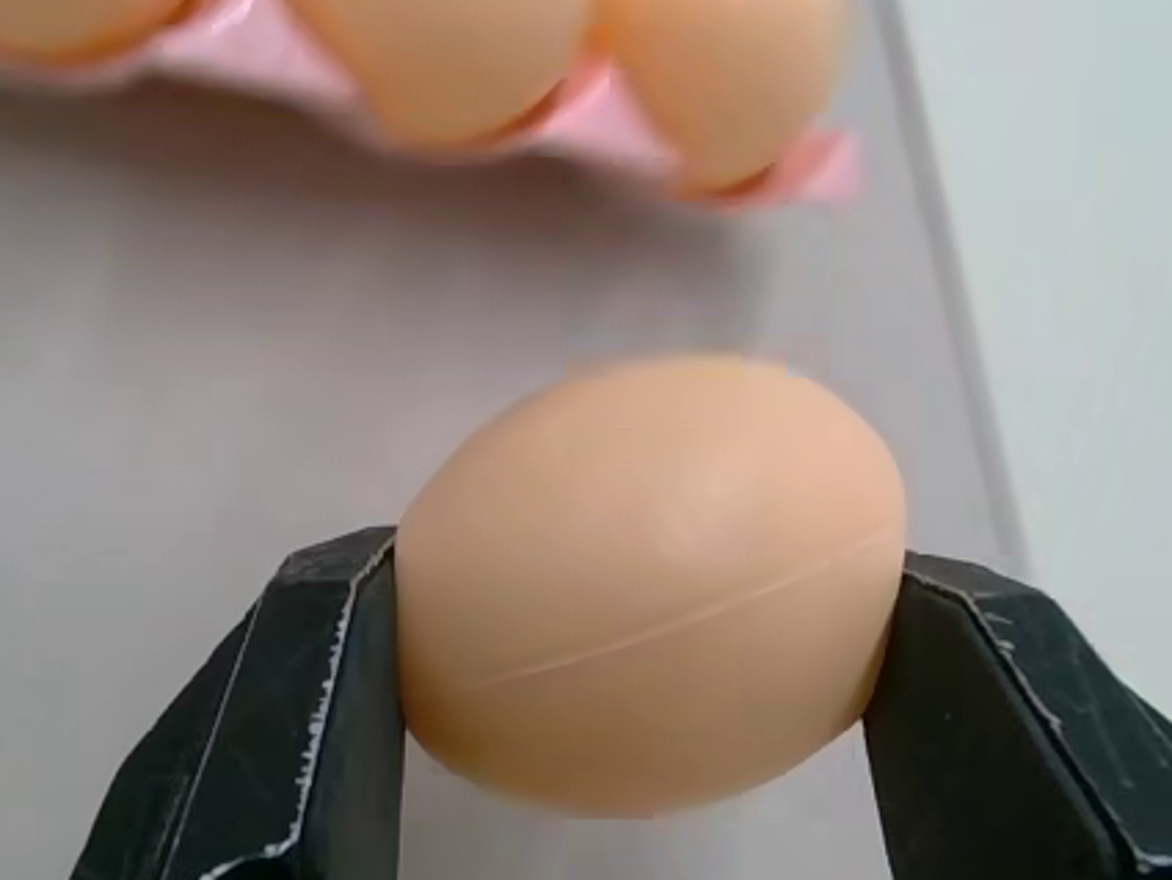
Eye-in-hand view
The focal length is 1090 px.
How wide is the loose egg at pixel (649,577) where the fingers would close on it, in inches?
The loose egg at pixel (649,577): about 1.6 in.

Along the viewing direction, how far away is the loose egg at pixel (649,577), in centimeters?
It's about 8.0 cm away.

